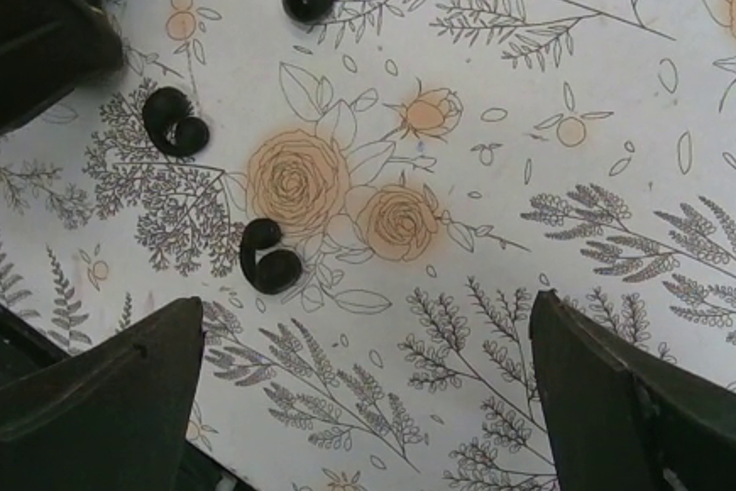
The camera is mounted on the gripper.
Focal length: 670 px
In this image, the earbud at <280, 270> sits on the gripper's left.
